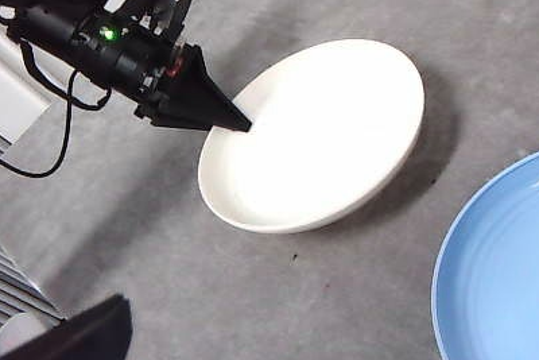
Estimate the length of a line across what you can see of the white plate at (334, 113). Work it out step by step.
Actual size ≈ 18.8 cm
Edges: (225, 219), (403, 53)
Size in pixels = √((403 − 225)² + (219 − 53)²) = 243 px
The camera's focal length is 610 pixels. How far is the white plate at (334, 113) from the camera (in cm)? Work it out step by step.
Depth = focal length × actual size ÷ size in pixels = 610 × 18.8 ÷ 243 = 47.2 cm
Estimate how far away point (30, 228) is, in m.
0.634
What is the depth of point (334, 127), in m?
0.503
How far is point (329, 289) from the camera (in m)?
0.434
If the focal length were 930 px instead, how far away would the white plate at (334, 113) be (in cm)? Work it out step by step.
Depth = focal length × actual size ÷ size in pixels = 930 × 18.8 ÷ 243 = 72.0 cm
